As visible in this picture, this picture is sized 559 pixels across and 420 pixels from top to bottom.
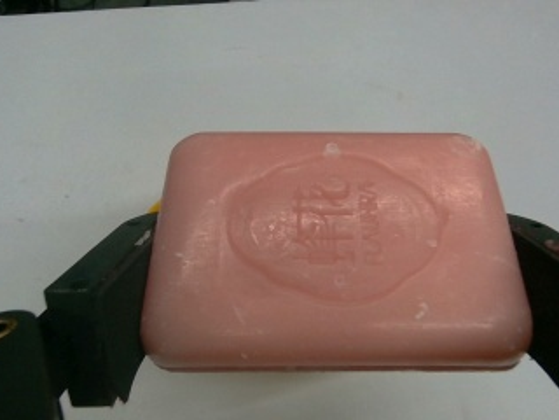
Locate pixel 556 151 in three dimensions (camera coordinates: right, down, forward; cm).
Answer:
(20.5, -4.3, 27.2)

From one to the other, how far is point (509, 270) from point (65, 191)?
0.233 m

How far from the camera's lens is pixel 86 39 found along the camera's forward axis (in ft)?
0.939

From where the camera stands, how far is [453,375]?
0.641ft

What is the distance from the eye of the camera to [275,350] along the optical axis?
70 millimetres

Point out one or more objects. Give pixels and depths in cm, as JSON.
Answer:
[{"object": "pink soap bar", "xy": [336, 254], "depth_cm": 7.5}]

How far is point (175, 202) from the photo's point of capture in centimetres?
8.2

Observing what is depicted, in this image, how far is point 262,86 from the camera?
0.279m

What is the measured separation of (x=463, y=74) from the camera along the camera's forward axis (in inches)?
11.89

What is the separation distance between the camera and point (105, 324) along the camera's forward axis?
0.064 m

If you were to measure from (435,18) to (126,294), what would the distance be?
0.363m

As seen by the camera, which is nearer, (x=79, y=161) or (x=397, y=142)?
(x=397, y=142)

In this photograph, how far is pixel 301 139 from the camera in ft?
0.286

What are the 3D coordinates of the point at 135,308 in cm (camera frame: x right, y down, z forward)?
(-2.8, 1.9, 7.3)

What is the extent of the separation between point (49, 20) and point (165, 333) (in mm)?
317

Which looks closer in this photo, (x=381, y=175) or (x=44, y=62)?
(x=381, y=175)

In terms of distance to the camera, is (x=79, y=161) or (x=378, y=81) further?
(x=378, y=81)

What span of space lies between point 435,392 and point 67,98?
0.289 m
